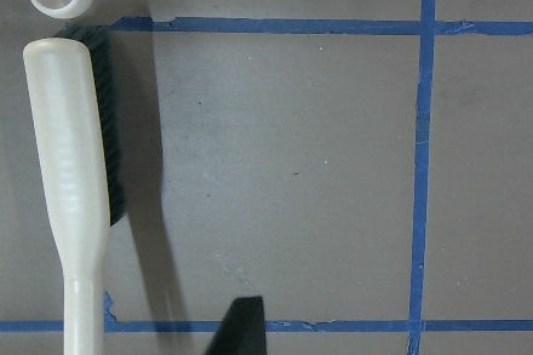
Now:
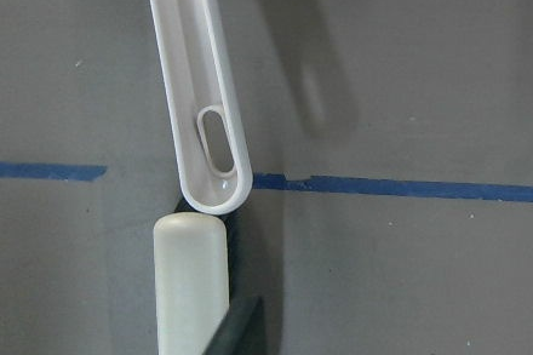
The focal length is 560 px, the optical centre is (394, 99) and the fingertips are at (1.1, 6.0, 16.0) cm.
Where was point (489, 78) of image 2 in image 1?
out of view
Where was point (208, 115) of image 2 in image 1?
out of view
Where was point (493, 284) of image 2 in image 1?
[344, 108]
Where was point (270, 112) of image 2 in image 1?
out of view
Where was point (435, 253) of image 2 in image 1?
[291, 83]
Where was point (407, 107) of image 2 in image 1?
out of view
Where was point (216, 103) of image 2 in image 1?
out of view
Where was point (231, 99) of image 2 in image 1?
out of view
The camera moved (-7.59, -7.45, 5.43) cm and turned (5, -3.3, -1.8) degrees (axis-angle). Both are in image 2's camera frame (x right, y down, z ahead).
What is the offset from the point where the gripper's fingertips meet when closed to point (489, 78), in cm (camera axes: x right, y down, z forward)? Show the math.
Same point in image 1: out of view, so can't triangulate
Depth by eye ≈ 33.3 cm
Right of the camera = (x − centre x) × depth ÷ focal length = (489 − 394) × 33.3 ÷ 560 = 5.6 cm
Down from the camera = (y − centre y) × depth ÷ focal length = (78 − 99) × 33.3 ÷ 560 = -1.2 cm
From the fingertips = (right, down, depth) − fingertips = (5.6, -1.2, 33.3) − (1.1, 6.0, 16.0) = (4.5, -7.2, 17.3) cm
Between the fingers? no
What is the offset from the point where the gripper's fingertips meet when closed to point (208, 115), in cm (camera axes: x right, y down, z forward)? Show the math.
Same point in image 1: out of view, so can't triangulate
Depth by eye ≈ 28.4 cm
Right of the camera = (x − centre x) × depth ÷ focal length = (208 − 394) × 28.4 ÷ 560 = -9.4 cm
Down from the camera = (y − centre y) × depth ÷ focal length = (115 − 99) × 28.4 ÷ 560 = 0.8 cm
From the fingertips = (right, down, depth) − fingertips = (-9.4, 0.8, 28.4) − (1.1, 6.0, 16.0) = (-10.5, -5.2, 12.4) cm
Between the fingers? no
